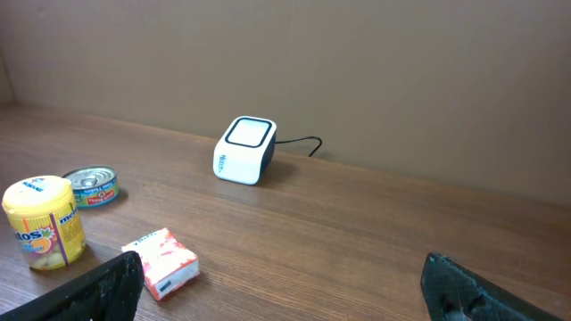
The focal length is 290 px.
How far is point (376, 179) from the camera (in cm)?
57.3
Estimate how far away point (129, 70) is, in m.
0.716
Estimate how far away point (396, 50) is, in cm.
52.7
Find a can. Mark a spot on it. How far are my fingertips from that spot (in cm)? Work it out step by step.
Where the fingertips would meet: at (282, 265), depth ≈ 9.5 cm
Can: at (38, 200), depth ≈ 29.0 cm
Forward = object depth - fingertip depth = 29.0 - 9.5 = 19.5 cm
Right of the fingertips ≈ -24.7 cm
Down from the fingertips ≈ 0.6 cm
Straight-line distance = sqrt(forward^2 + right^2 + down^2) = sqrt(19.5^2 + (-24.7)^2 + 0.6^2) = 31.5 cm
